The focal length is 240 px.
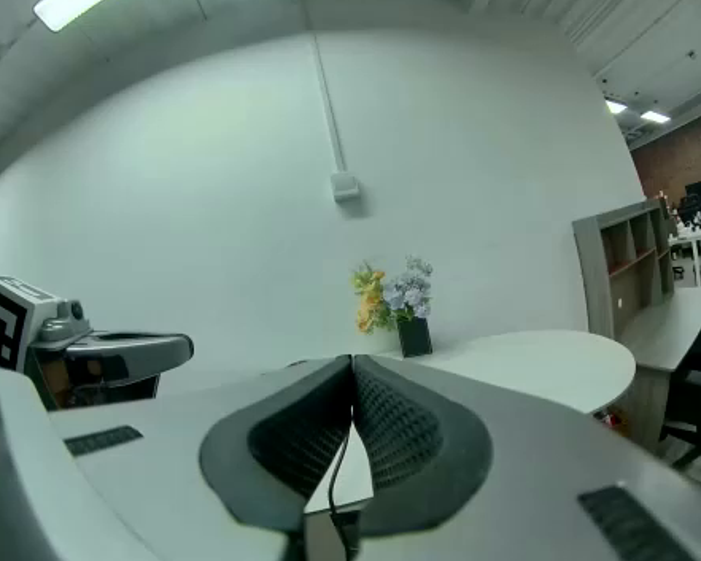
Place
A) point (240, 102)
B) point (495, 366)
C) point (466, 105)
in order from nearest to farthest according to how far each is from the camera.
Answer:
point (495, 366) → point (240, 102) → point (466, 105)

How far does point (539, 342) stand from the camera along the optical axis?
0.578 meters

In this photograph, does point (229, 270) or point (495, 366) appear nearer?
point (495, 366)

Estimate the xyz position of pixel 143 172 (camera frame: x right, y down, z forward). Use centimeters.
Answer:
(-89.3, -42.1, 76.6)

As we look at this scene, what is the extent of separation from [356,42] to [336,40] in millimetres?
104

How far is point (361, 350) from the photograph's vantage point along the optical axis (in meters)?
0.847

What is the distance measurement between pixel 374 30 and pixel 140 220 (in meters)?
1.443

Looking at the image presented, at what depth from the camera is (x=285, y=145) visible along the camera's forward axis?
806 mm

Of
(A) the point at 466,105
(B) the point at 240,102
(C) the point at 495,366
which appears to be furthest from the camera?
(A) the point at 466,105

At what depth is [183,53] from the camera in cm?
75.1

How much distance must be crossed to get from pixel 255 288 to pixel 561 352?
923mm

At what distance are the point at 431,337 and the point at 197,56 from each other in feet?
5.588

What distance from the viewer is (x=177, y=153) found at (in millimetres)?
776

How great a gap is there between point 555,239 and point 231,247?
4.549 ft

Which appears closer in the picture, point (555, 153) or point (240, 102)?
point (240, 102)

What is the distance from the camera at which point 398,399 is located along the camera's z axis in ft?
0.269

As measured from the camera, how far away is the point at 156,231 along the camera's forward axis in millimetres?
783

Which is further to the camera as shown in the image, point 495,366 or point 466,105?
point 466,105

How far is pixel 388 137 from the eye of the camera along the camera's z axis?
0.834 metres

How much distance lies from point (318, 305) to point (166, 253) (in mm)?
623

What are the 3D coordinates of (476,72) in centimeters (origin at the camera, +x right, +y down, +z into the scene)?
(67.0, -105.1, 86.7)

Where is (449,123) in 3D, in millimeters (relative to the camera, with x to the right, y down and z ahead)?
(437, -669, 854)

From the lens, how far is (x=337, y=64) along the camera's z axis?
31.91 inches
